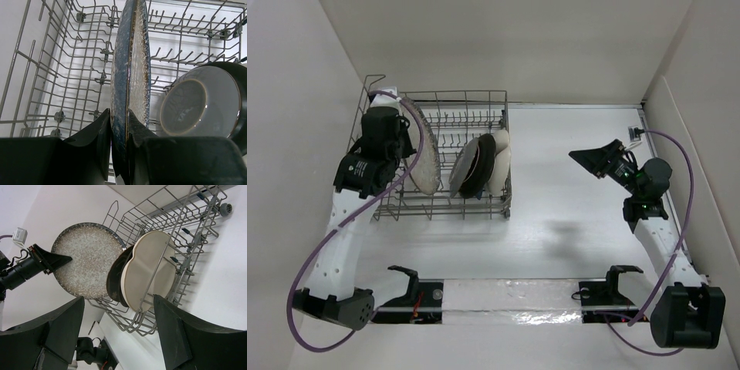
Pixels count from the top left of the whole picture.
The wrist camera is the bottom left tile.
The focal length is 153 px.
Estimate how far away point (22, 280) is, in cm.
45.2
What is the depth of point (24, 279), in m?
0.454
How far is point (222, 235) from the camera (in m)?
0.427
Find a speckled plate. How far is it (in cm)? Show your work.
Pixel: (86, 264)
Opposite edges: (71, 294), (97, 223)
Span in the image = √((97 - 71)² + (294 - 223)²) = 76 px
True span ≈ 26.7 cm
Distance = focal length · true span / span in the image = 153 · 26.7 / 76 = 53.8 cm
